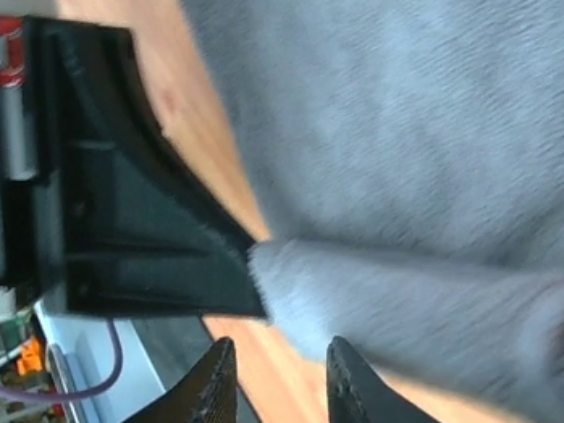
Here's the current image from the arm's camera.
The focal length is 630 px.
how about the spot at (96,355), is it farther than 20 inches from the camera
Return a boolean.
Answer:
true
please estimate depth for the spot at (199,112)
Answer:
approx. 13.5 inches
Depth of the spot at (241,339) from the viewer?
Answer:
approx. 14.0 inches
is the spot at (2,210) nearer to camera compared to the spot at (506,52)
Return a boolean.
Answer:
false
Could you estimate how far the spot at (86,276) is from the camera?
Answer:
approx. 8.7 inches
